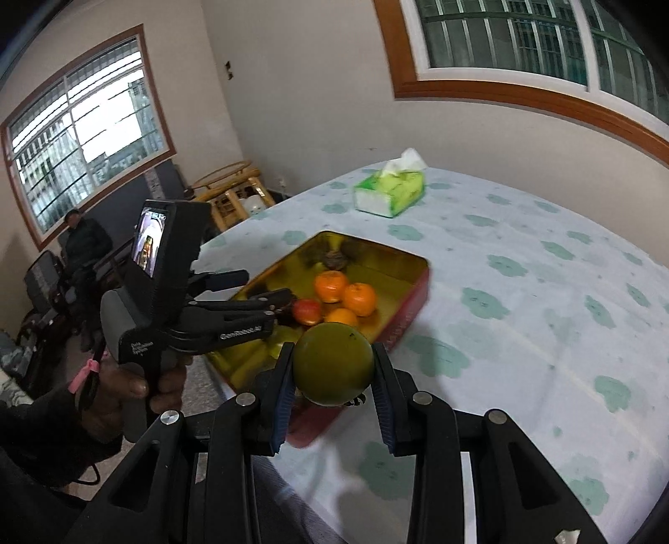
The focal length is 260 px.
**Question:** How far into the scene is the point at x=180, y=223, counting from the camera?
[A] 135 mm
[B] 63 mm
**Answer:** [A]

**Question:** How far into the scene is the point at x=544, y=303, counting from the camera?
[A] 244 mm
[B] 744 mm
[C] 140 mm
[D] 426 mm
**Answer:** [A]

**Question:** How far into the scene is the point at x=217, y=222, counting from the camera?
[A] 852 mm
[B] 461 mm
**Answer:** [A]

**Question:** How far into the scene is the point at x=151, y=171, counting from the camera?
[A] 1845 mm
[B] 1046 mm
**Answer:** [A]

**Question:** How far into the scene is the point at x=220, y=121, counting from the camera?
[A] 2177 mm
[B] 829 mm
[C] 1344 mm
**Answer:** [A]

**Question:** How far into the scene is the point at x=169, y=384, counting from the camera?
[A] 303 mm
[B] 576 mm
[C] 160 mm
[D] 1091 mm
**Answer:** [C]

